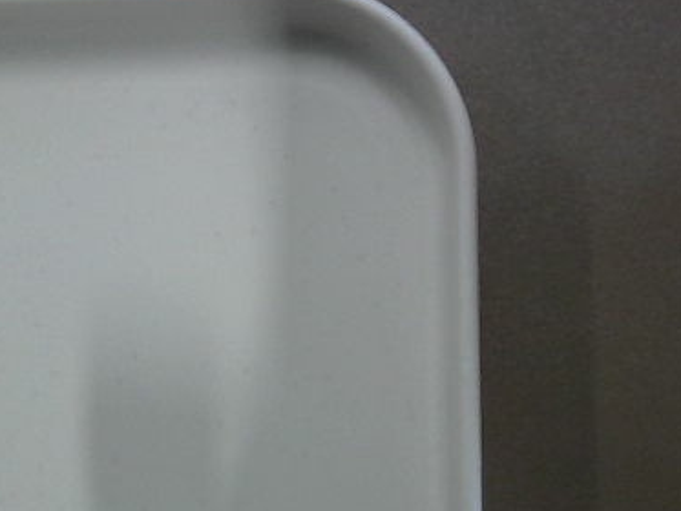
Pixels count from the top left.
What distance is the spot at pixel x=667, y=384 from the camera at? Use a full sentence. The spot at pixel x=667, y=384 lies at roughly 15.0 centimetres from the camera.
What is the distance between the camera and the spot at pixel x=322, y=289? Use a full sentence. The spot at pixel x=322, y=289 appears at a camera distance of 16.0 centimetres.
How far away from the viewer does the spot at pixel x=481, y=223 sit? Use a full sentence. The estimated depth of the spot at pixel x=481, y=223 from the camera is 15.5 centimetres.
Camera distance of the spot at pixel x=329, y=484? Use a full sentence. In camera coordinates, the spot at pixel x=329, y=484 has a depth of 15.9 centimetres.
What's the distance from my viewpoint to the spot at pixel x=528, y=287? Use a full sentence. From where the picture was taken, the spot at pixel x=528, y=287 is about 15.4 centimetres away.
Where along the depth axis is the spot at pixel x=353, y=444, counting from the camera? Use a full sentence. The spot at pixel x=353, y=444 has a depth from the camera of 15.9 centimetres.
